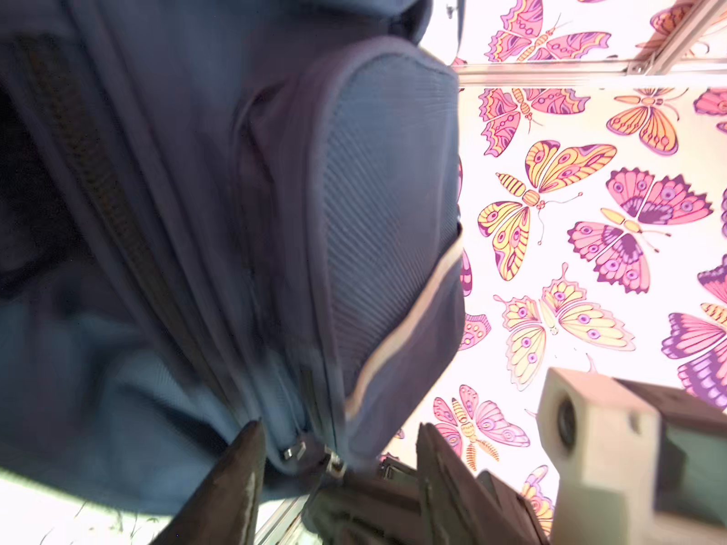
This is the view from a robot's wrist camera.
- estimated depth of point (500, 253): 28.9 inches.
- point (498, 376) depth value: 28.4 inches.
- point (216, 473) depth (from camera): 2.9 inches.
